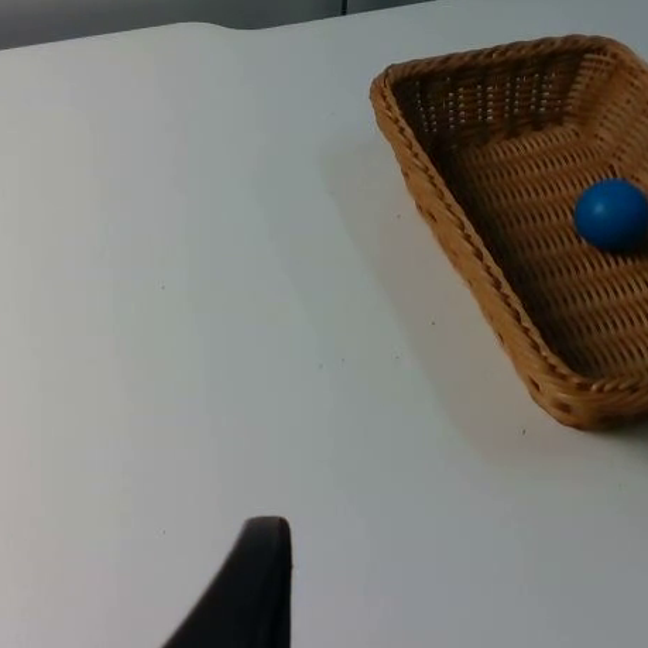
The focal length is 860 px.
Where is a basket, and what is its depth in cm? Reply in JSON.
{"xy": [501, 133], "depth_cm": 63.6}
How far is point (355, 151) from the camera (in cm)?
64.1
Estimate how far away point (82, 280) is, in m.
0.55
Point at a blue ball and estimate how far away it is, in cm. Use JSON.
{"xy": [612, 208], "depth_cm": 53.5}
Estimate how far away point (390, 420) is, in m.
0.48
